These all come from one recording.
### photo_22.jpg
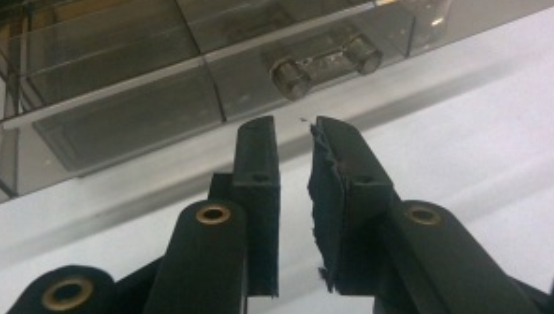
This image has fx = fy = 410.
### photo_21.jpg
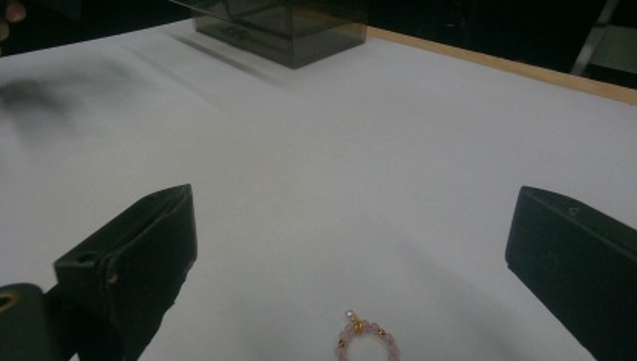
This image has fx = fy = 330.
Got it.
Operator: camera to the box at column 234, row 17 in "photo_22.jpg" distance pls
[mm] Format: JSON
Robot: {"estimate_mm": 195}
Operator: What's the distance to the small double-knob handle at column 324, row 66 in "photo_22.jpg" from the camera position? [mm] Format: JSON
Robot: {"estimate_mm": 131}
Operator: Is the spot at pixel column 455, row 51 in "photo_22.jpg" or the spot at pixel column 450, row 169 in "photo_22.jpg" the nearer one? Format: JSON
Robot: {"estimate": "spot at pixel column 450, row 169 in \"photo_22.jpg\""}
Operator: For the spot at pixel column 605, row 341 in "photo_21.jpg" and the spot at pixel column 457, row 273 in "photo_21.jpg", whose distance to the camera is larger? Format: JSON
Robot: {"estimate": "spot at pixel column 457, row 273 in \"photo_21.jpg\""}
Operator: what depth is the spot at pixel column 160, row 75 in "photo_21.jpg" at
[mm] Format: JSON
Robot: {"estimate_mm": 380}
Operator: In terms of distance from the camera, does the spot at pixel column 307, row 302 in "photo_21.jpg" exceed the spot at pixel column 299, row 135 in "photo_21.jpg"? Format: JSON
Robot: {"estimate": false}
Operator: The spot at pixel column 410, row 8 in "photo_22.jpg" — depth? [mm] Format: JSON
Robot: {"estimate_mm": 134}
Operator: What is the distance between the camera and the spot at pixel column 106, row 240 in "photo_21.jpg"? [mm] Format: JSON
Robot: {"estimate_mm": 62}
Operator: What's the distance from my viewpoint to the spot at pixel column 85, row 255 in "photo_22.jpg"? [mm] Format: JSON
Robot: {"estimate_mm": 192}
